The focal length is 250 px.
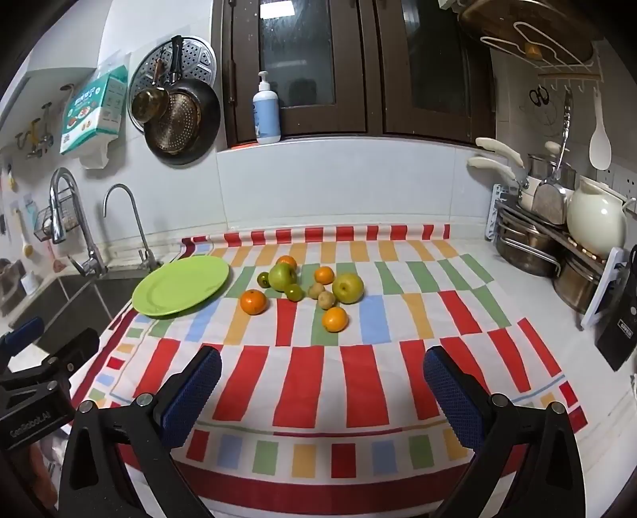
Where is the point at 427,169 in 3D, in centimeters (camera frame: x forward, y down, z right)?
(52.6, -25.7, 25.9)

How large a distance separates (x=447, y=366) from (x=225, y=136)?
0.68m

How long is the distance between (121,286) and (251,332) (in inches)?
18.92

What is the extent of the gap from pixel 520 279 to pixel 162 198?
3.065 feet

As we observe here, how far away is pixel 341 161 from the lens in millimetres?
526

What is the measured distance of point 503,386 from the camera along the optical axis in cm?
22.0

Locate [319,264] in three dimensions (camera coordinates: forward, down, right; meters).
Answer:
(0.507, -0.020, -0.005)

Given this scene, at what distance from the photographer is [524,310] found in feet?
1.11

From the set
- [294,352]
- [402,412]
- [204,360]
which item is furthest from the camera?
[294,352]

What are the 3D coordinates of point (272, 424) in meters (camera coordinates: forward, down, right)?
(0.217, 0.156, -0.051)

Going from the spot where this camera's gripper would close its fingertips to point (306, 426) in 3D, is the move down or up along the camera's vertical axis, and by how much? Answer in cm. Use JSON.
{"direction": "down", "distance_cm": 11.9}

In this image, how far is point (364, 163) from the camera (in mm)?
526

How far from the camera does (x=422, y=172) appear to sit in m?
0.53

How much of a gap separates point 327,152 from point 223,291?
378 mm

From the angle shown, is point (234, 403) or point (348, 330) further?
point (348, 330)

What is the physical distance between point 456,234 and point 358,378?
50.8 cm

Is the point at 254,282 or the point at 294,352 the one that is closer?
the point at 294,352

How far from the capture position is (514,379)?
22.3cm

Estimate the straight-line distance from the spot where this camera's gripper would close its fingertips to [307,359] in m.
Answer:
0.18

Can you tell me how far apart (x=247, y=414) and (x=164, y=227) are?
61.0 centimetres

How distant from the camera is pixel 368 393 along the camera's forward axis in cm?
24.8

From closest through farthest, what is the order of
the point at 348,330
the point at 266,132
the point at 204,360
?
the point at 204,360 < the point at 348,330 < the point at 266,132

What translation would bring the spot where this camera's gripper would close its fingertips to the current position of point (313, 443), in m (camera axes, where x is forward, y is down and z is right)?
(0.070, 0.129, -0.009)

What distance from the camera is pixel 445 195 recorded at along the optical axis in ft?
1.83

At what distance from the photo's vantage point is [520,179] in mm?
463

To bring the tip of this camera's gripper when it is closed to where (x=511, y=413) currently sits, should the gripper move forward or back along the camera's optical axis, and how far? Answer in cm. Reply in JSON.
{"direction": "back", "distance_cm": 7.8}

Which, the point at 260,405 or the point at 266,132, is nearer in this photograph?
the point at 260,405
